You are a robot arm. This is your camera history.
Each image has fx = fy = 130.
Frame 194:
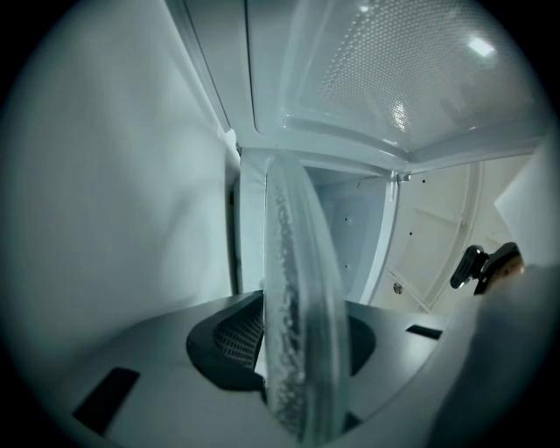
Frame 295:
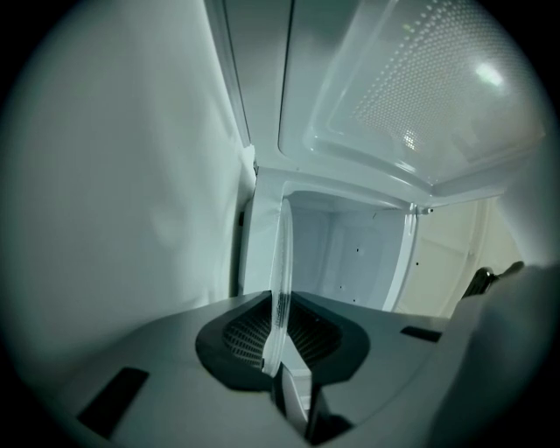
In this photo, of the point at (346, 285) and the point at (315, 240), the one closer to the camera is the point at (346, 285).
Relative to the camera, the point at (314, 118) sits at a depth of 6 cm.
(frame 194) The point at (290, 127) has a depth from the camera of 9 cm.
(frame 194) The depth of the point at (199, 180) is 9 cm.
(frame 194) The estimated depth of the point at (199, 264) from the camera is 10 cm.
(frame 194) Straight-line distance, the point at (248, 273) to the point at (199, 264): 8 cm.
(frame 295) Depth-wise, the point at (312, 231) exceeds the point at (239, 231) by 23 cm.
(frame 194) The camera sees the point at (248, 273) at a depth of 16 cm.
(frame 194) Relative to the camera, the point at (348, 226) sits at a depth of 29 cm.
